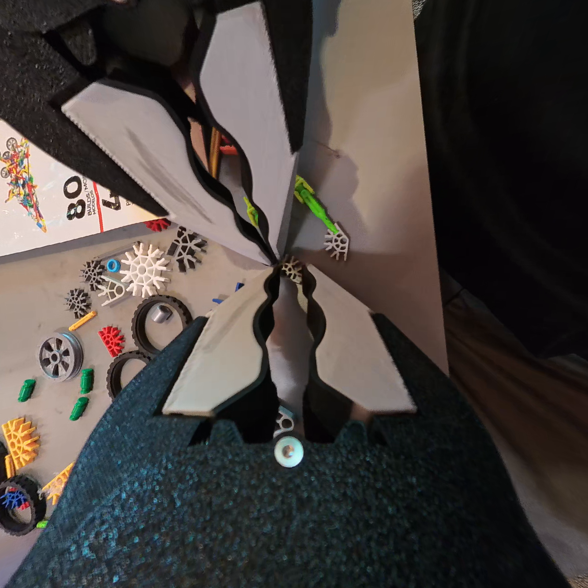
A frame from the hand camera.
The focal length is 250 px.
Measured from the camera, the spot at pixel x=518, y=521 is 0.045 metres away.
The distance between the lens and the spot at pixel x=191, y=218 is 0.105 metres.
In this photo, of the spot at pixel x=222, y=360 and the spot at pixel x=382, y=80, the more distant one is the spot at pixel x=382, y=80.
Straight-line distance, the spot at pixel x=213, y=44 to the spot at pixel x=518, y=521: 0.130 metres.
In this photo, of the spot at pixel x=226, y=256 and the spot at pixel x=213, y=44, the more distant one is the spot at pixel x=226, y=256.
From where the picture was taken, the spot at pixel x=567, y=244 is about 0.124 metres away.
